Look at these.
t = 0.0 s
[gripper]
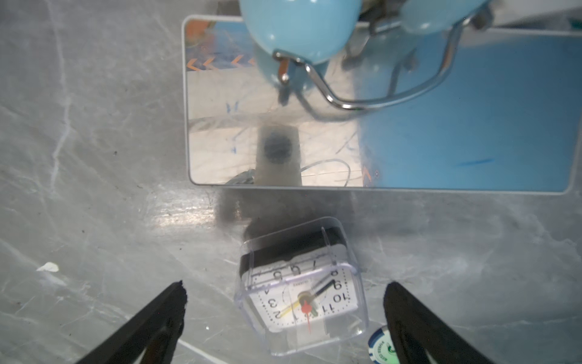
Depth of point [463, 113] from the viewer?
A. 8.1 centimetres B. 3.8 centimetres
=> A. 8.1 centimetres
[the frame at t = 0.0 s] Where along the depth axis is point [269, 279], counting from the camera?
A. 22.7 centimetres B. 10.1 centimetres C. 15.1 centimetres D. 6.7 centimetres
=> B. 10.1 centimetres
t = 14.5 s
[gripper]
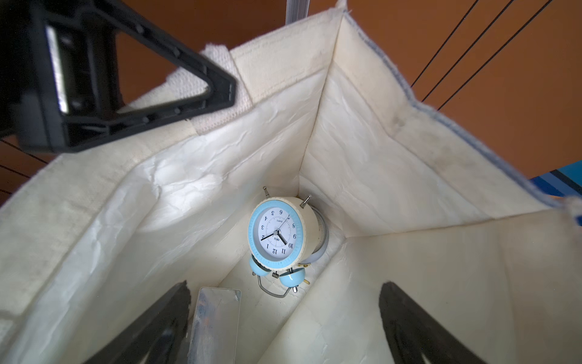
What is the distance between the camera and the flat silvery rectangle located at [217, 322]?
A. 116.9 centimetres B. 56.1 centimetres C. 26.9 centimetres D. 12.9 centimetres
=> C. 26.9 centimetres
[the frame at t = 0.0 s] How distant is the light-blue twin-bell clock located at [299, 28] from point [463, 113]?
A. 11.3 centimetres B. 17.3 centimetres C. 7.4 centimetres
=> C. 7.4 centimetres
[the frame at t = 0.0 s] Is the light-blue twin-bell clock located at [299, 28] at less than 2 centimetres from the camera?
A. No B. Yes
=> A. No
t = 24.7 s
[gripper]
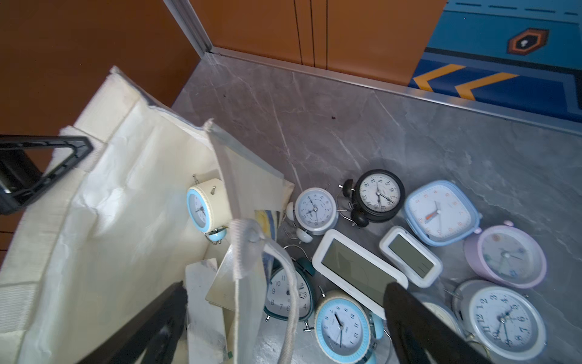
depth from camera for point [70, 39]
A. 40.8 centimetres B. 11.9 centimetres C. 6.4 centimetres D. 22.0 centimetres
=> A. 40.8 centimetres
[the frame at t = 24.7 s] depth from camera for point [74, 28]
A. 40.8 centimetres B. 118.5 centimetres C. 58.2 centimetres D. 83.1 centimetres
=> A. 40.8 centimetres
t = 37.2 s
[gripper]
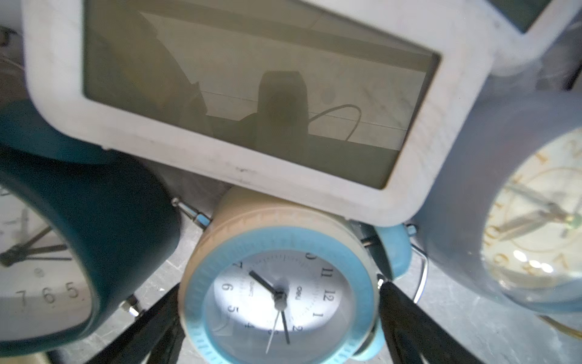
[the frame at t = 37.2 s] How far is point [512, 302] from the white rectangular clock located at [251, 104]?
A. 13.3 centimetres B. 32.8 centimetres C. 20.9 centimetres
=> A. 13.3 centimetres
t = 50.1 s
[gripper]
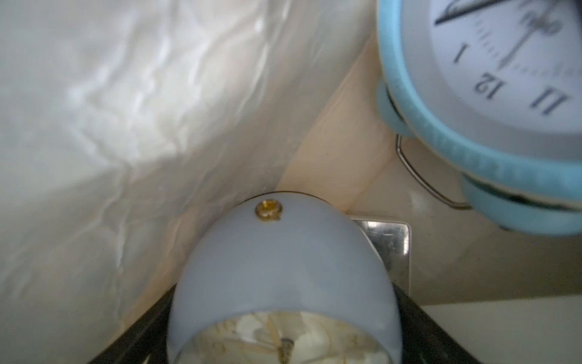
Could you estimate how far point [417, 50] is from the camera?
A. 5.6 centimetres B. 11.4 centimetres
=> A. 5.6 centimetres
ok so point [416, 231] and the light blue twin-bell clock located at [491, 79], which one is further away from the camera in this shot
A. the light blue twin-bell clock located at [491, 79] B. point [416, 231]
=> B. point [416, 231]
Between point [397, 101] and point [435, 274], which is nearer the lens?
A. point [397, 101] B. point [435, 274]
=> A. point [397, 101]
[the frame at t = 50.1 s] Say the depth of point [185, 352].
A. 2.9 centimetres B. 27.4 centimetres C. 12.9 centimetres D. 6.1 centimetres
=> D. 6.1 centimetres
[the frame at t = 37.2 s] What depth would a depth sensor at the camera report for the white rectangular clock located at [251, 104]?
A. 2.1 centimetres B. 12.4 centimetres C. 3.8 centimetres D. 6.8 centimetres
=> D. 6.8 centimetres
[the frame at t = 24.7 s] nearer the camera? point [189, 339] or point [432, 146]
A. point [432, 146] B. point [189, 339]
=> B. point [189, 339]
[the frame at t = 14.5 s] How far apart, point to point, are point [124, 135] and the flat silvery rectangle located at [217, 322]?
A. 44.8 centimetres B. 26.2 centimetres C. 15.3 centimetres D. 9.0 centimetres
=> B. 26.2 centimetres
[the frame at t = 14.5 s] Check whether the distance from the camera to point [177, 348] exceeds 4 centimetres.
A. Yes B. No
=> A. Yes
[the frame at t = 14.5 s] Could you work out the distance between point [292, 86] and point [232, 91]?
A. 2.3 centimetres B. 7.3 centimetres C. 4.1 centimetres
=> C. 4.1 centimetres
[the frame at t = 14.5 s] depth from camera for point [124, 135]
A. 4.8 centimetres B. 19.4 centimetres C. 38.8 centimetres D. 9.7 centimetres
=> D. 9.7 centimetres
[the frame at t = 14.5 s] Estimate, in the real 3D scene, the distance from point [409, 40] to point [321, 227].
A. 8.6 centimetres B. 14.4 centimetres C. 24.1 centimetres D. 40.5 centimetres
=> D. 40.5 centimetres
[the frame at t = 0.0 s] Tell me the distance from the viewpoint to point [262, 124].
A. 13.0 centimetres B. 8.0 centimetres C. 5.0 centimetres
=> B. 8.0 centimetres
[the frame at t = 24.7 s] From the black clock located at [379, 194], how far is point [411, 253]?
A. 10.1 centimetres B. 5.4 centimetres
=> A. 10.1 centimetres
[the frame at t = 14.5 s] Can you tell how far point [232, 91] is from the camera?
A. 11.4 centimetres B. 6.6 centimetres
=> A. 11.4 centimetres
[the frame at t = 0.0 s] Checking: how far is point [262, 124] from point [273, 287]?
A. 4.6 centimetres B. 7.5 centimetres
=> B. 7.5 centimetres
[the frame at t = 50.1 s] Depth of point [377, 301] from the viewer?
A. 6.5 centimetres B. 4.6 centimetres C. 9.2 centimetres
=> A. 6.5 centimetres
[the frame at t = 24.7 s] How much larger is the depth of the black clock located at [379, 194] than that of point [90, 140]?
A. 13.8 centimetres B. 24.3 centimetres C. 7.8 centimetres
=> A. 13.8 centimetres
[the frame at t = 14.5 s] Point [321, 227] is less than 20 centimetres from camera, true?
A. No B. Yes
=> A. No
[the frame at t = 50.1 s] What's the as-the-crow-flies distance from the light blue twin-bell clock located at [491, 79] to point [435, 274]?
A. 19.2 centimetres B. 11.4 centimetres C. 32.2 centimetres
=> B. 11.4 centimetres
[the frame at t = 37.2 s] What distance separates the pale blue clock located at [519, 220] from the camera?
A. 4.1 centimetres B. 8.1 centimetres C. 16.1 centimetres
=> B. 8.1 centimetres
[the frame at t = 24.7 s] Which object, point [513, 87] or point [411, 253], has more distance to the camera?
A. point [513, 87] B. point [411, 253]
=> A. point [513, 87]
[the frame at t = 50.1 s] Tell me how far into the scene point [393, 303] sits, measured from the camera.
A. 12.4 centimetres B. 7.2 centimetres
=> B. 7.2 centimetres
